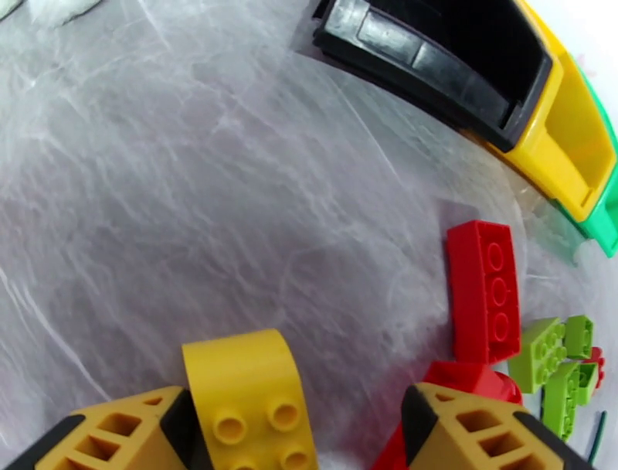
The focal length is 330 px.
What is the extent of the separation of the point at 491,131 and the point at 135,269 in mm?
171

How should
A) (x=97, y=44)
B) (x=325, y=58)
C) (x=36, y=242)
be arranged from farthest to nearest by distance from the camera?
(x=325, y=58)
(x=97, y=44)
(x=36, y=242)

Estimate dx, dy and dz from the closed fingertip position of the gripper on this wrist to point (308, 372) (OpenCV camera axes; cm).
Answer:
(0.1, -0.2, 1.9)

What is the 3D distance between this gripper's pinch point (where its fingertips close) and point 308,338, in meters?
0.026

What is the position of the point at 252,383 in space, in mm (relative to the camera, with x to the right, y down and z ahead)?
(-12, 35, 75)

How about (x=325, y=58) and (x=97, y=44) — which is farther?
(x=325, y=58)

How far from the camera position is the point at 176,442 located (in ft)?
0.243

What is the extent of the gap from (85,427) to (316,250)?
0.098 m

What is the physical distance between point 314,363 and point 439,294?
2.66 inches

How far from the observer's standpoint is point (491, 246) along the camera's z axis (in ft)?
0.426

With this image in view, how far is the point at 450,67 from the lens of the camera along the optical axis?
120 mm

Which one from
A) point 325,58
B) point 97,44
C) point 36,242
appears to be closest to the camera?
point 36,242

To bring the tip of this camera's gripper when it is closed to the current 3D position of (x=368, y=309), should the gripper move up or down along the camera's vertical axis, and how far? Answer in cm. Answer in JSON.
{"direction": "up", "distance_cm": 2.2}

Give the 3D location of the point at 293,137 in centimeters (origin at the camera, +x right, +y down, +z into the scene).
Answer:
(-0.2, -4.3, 12.8)

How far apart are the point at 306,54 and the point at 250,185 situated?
0.263ft

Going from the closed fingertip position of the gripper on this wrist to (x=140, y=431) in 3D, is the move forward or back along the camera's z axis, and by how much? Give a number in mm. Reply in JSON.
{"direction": "back", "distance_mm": 30}

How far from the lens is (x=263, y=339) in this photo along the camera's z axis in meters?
0.086

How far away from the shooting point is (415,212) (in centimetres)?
14.3

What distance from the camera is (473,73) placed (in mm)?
121

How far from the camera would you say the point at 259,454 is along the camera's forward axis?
0.236 feet

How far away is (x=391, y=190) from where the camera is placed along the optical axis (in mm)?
140

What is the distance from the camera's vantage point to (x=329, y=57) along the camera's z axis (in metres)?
0.147

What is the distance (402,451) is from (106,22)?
23.5cm

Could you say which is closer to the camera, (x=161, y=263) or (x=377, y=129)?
(x=161, y=263)

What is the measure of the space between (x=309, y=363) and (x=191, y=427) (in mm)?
47

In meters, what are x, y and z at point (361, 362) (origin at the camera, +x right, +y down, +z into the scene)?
(0.024, 0.046, 0.117)
